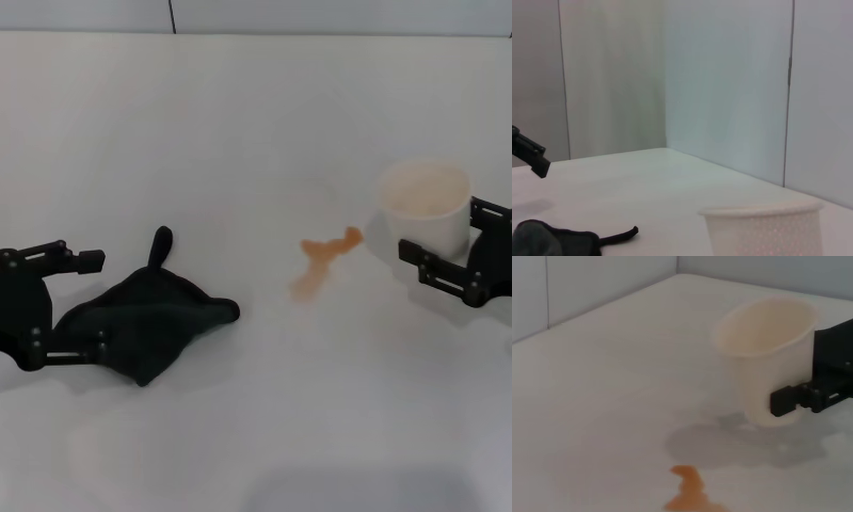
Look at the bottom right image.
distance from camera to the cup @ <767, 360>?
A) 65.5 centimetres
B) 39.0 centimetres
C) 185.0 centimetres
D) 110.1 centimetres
B

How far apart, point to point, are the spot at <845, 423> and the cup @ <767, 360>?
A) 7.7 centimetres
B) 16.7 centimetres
B

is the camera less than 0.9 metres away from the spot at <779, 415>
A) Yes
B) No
A

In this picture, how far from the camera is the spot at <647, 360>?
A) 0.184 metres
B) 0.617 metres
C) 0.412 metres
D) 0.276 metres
B

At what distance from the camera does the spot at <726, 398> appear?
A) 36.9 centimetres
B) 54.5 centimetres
B

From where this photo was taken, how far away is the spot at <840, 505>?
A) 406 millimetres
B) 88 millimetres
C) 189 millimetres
A

